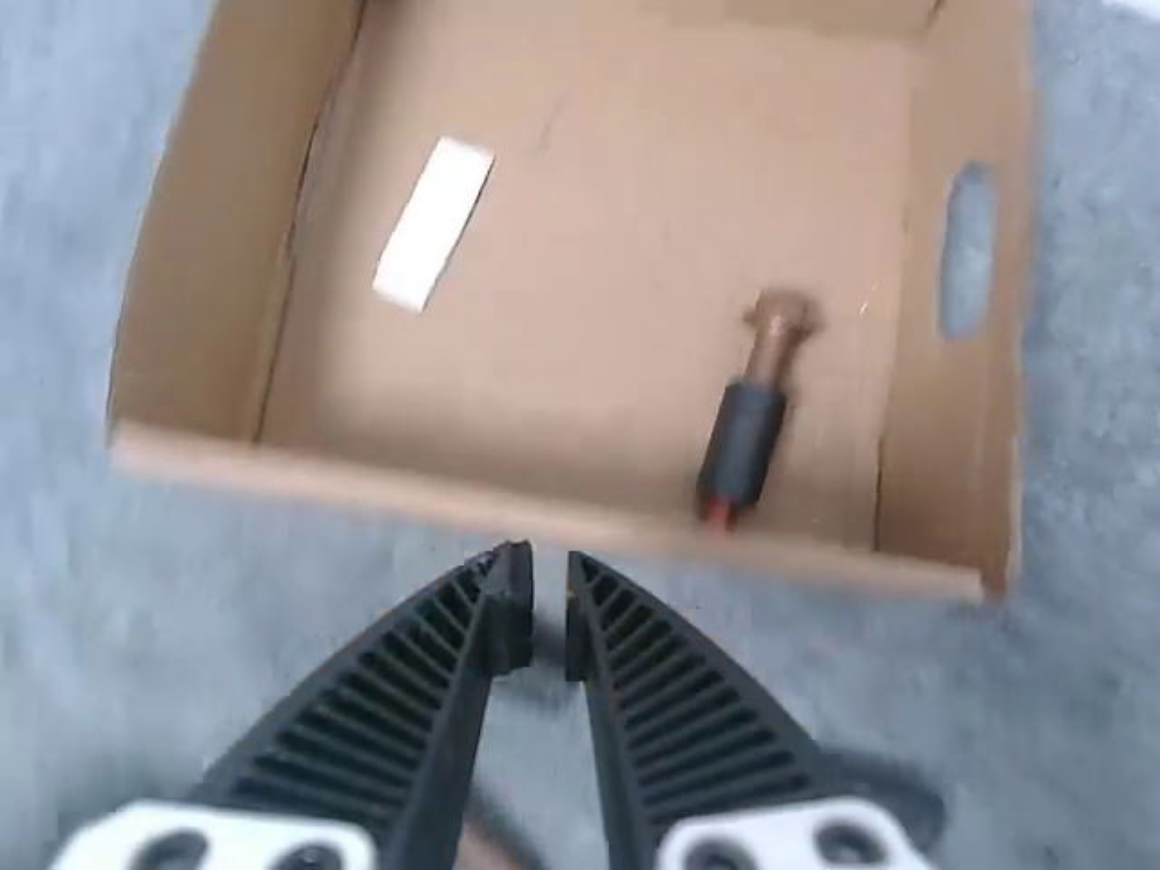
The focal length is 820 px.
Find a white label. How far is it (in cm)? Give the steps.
Pixel: (435, 223)
Opposite edges: (392, 304), (469, 146)
Apparent span = √((469 - 392)² + (304 - 146)²) = 176 px
Physical span ≈ 5.6 cm
Distance from the camera = focal length × physical span / apparent span = 820 × 5.6 / 176 = 26.1 cm
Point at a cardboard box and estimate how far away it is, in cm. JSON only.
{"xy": [454, 475], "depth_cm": 23.7}
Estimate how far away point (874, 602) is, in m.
0.233
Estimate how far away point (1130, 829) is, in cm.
22.3
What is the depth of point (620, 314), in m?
0.247
